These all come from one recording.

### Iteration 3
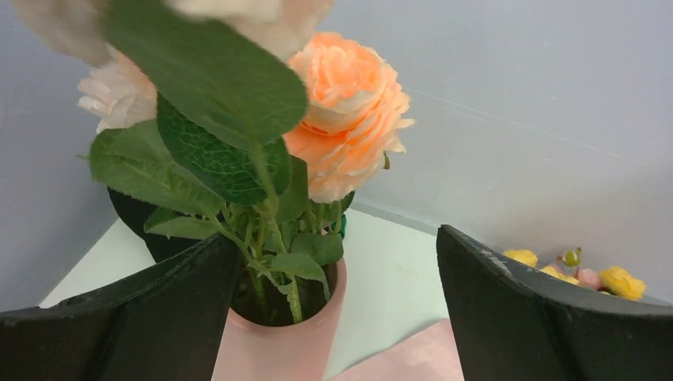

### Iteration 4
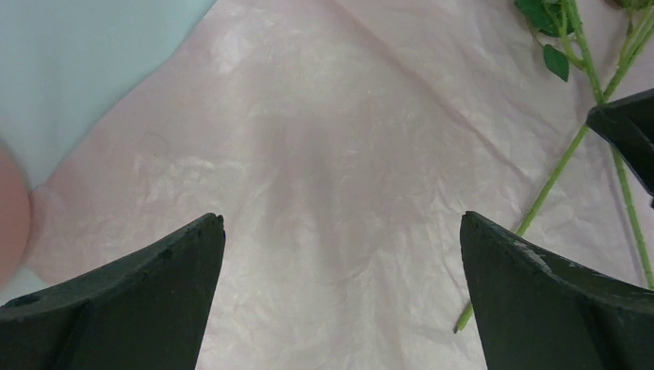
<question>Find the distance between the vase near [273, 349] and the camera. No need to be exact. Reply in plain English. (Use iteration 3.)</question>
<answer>The vase near [273, 349] appears at a camera distance of 203 millimeters.</answer>
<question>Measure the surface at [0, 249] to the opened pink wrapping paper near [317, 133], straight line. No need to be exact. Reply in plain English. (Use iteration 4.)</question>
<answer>The segment joining the surface at [0, 249] and the opened pink wrapping paper near [317, 133] has a length of 189 millimeters.</answer>
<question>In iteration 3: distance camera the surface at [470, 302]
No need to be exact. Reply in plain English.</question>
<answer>The camera sees the surface at [470, 302] at a depth of 110 millimeters.</answer>
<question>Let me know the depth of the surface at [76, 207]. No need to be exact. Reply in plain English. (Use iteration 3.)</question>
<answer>The surface at [76, 207] sits 483 millimeters from the camera.</answer>
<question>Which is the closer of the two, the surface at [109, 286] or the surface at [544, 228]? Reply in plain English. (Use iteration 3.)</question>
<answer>From the camera's viewpoint, the closer of the surface at [109, 286] and the surface at [544, 228] is the surface at [109, 286].</answer>
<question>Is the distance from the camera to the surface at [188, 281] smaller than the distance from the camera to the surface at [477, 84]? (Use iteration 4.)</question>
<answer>yes</answer>
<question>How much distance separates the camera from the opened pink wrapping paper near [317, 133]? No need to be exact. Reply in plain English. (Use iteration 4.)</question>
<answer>The distance from the camera to the opened pink wrapping paper near [317, 133] is 271 millimeters.</answer>
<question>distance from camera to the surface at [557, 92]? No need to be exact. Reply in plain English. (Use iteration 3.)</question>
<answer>As far as I can tell, the surface at [557, 92] is 427 millimeters from the camera.</answer>
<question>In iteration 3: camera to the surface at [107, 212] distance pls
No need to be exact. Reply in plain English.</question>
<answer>In camera coordinates, the surface at [107, 212] has a depth of 520 millimeters.</answer>
